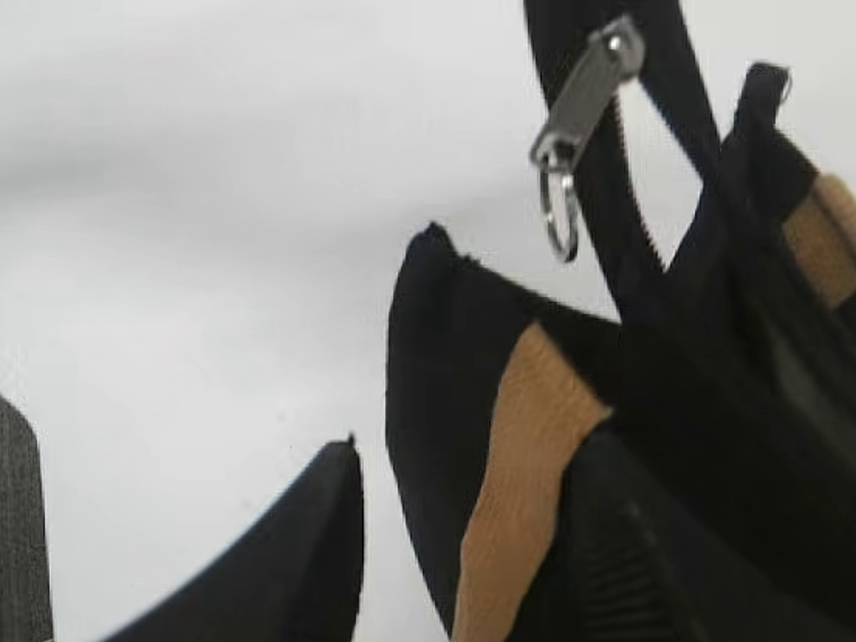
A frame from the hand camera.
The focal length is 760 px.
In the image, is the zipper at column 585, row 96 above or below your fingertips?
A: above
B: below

A

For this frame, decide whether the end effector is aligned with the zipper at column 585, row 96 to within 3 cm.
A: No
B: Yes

A

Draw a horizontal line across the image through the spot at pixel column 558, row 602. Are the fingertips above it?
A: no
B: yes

B

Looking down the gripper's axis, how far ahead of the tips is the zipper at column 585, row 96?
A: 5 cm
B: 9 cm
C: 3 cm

A

